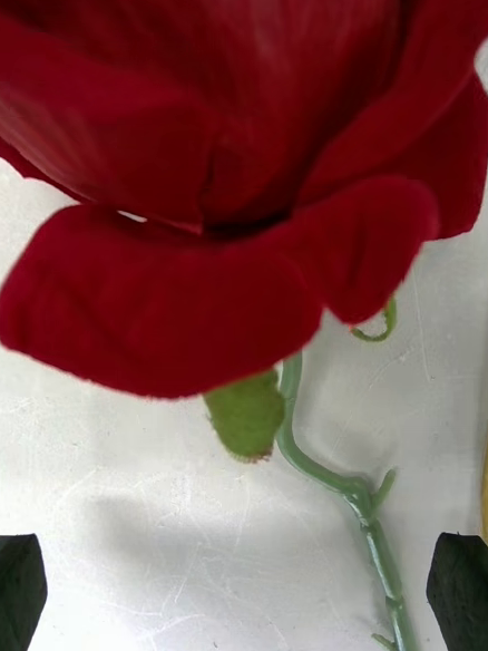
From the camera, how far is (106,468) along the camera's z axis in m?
0.12

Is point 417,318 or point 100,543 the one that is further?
point 100,543

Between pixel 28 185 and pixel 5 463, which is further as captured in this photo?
pixel 5 463

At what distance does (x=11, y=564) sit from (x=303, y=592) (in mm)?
84

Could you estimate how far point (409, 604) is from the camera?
128 mm

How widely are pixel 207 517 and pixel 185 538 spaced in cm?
1.1

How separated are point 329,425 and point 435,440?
2.7cm

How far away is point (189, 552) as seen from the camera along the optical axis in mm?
129

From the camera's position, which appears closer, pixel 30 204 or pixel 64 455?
pixel 30 204

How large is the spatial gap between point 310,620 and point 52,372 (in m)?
0.11

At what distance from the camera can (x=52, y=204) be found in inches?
3.81

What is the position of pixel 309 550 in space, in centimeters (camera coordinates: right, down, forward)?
(1.9, 6.5, 12.4)

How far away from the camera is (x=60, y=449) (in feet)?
0.40

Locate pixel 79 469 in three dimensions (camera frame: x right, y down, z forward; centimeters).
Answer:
(-4.6, 4.1, 12.2)

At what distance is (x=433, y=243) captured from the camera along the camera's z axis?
93 millimetres

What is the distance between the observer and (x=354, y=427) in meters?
0.11

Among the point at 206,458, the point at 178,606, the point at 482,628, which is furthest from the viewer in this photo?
the point at 178,606

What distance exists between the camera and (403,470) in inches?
4.43

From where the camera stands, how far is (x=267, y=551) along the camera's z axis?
0.13m

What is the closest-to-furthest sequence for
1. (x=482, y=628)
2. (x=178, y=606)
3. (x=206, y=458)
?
(x=482, y=628)
(x=206, y=458)
(x=178, y=606)

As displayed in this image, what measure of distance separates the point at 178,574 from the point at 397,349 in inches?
3.75

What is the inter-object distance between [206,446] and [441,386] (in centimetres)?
6.1

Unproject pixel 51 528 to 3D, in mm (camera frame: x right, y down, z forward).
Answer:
(-59, 62, 131)
